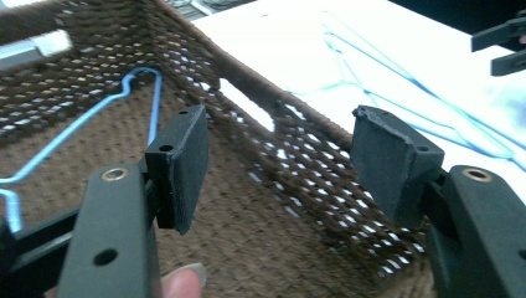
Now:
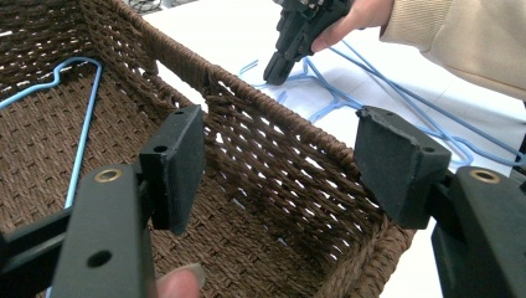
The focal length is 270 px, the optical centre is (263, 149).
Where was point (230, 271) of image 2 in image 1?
[288, 275]
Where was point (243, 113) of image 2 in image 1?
[310, 136]
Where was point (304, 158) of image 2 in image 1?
hidden
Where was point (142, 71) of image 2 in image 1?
[206, 86]
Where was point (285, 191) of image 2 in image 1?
[346, 208]
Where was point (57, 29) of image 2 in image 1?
[126, 43]
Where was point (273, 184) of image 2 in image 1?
[334, 201]
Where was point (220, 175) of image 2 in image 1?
[274, 185]
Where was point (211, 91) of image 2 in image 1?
[280, 113]
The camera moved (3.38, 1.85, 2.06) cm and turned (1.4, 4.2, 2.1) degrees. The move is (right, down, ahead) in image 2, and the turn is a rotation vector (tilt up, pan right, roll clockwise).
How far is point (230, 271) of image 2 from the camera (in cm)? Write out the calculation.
In image 1: (288, 275)
Lens distortion: small
With the camera's turn undone = (288, 275) rotated by (-1.4, -4.2, -2.1) degrees = (273, 282)
Disparity in x = 273 - 230 = 43 px
Pixels from centre = 273 - 263 = 10 px
Depth = (focal length · move right - pixels from centre · move ahead) / disparity = (270 · 3.38 - 10 · 2.06) / 43 = (912.6 - 20.6) / 43 = 892 / 43 = 20.7 cm
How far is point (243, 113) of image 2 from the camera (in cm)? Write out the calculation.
In image 1: (310, 136)
Lens distortion: small
With the camera's turn undone = (310, 136) rotated by (-1.4, -4.2, -2.1) degrees = (289, 141)
Disparity in x = 289 - 243 = 46 px
Pixels from centre = 289 - 263 = 26 px
Depth = (focal length · move right - pixels from centre · move ahead) / disparity = (270 · 3.38 - 26 · 2.06) / 46 = (912.6 - 53.56) / 46 = 859.04 / 46 = 18.7 cm
